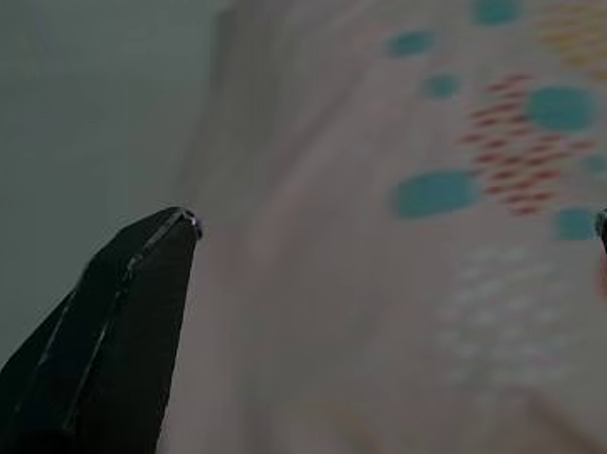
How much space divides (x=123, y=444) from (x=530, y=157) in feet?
0.895

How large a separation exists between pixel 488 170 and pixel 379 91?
74 mm

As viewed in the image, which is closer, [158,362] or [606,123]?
[158,362]

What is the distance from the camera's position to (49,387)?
7.3 cm

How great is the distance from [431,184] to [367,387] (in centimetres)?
9.7

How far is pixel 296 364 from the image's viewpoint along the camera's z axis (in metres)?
0.323

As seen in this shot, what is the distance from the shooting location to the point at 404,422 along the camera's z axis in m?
0.298

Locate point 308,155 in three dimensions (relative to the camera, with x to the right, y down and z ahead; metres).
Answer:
(0.002, -0.037, 0.357)

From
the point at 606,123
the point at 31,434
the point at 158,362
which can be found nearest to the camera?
the point at 31,434

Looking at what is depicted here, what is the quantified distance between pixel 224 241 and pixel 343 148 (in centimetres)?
7.8

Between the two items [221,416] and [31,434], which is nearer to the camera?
[31,434]

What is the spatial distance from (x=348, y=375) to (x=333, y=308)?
0.102ft

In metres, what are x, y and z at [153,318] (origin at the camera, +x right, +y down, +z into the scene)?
(-0.019, 0.012, 0.094)

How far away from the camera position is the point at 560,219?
304 millimetres

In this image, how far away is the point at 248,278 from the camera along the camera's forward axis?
1.150 ft

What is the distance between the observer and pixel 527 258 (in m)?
0.300

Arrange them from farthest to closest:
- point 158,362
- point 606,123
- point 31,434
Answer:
point 606,123 → point 158,362 → point 31,434

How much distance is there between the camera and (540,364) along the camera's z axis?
286 millimetres

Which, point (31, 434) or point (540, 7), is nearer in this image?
point (31, 434)

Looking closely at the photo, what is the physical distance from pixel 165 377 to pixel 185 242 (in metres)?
0.020

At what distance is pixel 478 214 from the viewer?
1.028ft

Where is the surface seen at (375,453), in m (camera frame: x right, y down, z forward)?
(0.031, 0.095, 0.302)

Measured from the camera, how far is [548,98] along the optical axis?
0.328 metres
